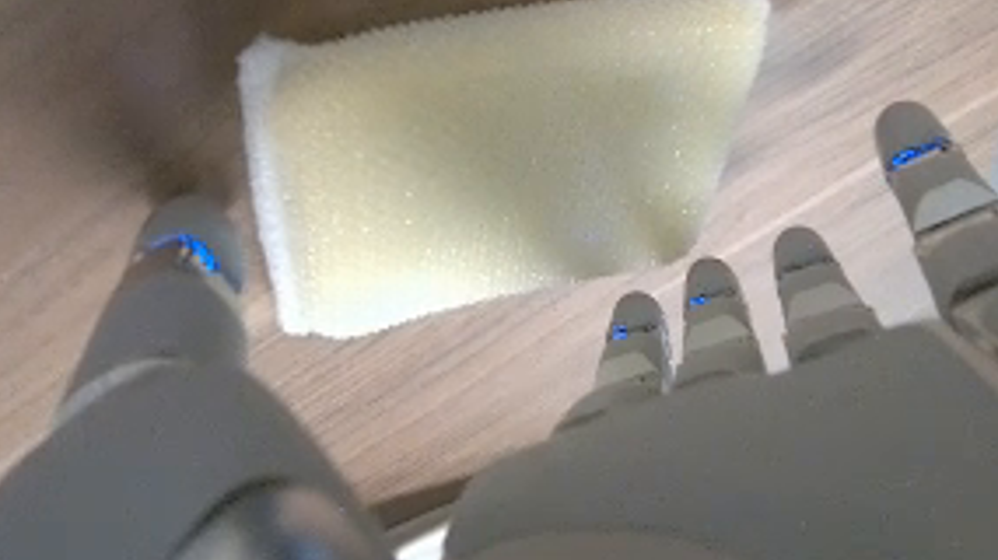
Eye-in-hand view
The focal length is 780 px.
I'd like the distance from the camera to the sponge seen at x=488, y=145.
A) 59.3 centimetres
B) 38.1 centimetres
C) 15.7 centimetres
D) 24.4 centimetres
C
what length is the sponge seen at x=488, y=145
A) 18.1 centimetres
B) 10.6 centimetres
B
